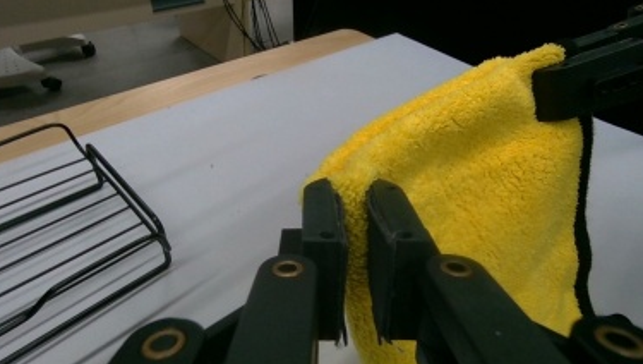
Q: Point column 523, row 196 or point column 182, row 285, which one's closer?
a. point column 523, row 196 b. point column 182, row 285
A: a.
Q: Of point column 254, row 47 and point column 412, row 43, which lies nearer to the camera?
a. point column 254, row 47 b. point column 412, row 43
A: b.
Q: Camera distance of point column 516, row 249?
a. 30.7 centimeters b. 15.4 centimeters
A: b.
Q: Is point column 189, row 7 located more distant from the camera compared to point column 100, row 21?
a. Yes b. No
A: a.
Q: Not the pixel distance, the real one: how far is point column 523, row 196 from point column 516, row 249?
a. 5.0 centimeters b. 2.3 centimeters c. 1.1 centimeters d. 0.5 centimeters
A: b.
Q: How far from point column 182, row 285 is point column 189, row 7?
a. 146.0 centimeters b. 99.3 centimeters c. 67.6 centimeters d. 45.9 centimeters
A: a.
